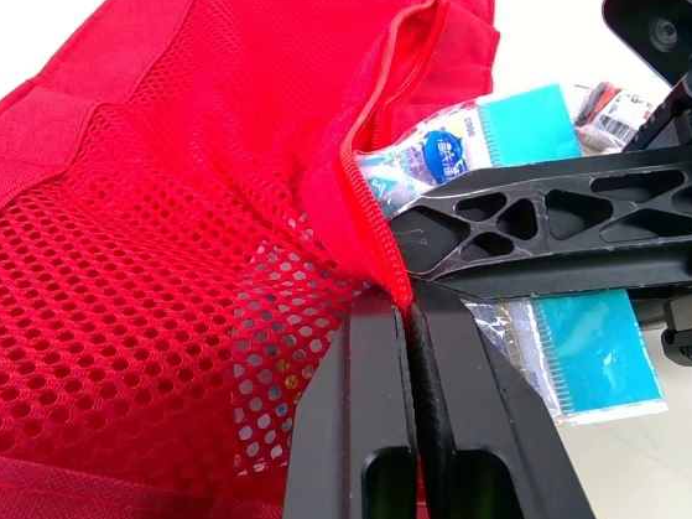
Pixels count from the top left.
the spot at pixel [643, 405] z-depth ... 3.7 in.
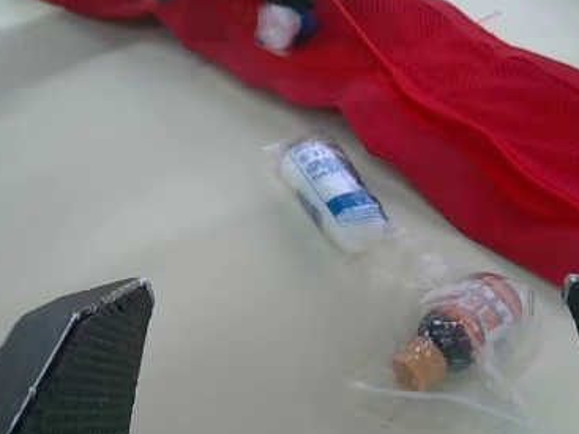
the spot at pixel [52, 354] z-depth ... 2.7 in.
